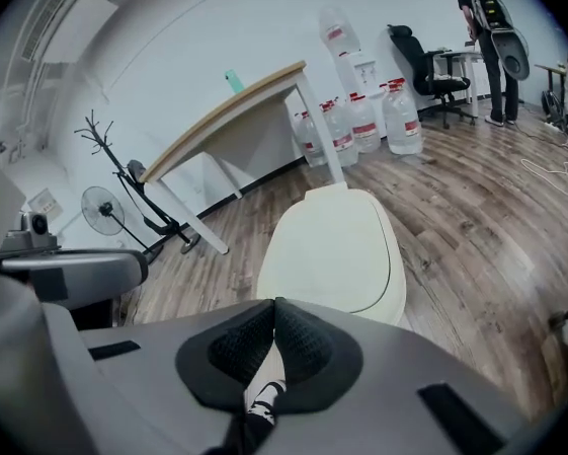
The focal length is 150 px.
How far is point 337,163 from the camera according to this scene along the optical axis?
78.6 centimetres

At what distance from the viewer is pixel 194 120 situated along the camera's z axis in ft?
4.448

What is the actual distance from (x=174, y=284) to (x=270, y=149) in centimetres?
175.5

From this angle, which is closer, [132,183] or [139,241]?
[132,183]

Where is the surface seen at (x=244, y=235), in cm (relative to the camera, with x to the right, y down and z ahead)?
(-32.6, 6.9, 124.6)

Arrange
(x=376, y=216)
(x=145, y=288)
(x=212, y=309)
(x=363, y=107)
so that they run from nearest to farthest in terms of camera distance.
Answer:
(x=376, y=216)
(x=212, y=309)
(x=363, y=107)
(x=145, y=288)

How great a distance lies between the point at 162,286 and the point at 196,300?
28.67 inches

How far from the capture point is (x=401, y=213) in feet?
2.345

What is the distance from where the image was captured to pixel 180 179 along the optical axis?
1759mm

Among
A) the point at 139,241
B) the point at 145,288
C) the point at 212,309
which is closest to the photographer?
the point at 212,309

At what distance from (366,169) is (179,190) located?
2234mm

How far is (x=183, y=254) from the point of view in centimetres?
154.4

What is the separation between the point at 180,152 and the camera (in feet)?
2.148

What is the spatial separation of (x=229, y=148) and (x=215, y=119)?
115.2 cm

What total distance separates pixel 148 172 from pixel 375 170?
1546 millimetres

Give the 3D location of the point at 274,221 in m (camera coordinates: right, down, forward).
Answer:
(-0.070, -0.047, 1.191)

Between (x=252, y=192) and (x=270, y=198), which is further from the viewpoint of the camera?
(x=252, y=192)

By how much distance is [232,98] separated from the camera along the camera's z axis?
0.526 meters

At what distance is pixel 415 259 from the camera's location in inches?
20.90

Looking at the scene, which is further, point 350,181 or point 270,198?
point 270,198

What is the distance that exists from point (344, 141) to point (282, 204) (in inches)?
29.65

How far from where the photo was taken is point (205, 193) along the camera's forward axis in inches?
75.75

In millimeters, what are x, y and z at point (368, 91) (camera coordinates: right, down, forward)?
(845, -1312, 1113)
